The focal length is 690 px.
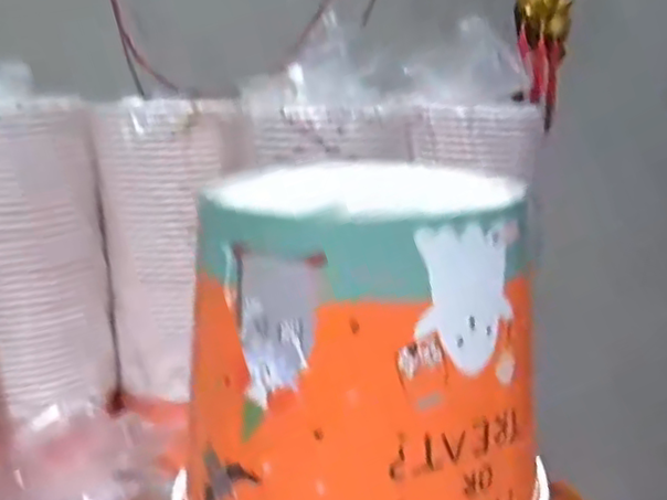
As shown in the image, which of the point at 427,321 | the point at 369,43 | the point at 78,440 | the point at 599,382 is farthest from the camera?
the point at 599,382

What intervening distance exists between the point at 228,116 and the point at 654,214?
3.532 feet

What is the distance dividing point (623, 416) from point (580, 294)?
30.6 centimetres

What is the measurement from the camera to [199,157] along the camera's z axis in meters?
0.715

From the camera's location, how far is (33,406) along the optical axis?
71.5cm

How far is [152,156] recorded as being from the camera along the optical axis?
713 mm

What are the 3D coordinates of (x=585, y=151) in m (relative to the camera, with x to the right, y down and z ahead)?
(0.550, -0.213, 1.442)

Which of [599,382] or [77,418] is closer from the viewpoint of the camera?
[77,418]

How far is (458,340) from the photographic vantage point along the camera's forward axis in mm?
232

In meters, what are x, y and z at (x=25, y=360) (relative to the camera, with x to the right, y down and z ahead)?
(-0.301, 0.110, 0.717)

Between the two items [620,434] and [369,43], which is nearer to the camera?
[369,43]

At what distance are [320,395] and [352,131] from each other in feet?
1.371

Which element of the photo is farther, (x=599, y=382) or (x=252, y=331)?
(x=599, y=382)

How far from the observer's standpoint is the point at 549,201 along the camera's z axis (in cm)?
157.3

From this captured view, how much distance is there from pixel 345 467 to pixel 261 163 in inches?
17.25

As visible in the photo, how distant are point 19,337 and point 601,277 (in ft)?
3.982

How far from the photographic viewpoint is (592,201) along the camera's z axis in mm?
1502

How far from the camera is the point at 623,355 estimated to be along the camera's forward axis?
1517mm

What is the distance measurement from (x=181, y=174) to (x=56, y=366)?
0.762 ft

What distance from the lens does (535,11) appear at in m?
1.011

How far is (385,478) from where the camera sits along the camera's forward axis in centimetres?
23.3

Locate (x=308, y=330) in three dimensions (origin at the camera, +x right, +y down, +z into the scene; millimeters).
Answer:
(-8, 27, 230)

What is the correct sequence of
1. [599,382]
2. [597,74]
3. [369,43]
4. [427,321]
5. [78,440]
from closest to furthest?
[427,321]
[78,440]
[369,43]
[597,74]
[599,382]
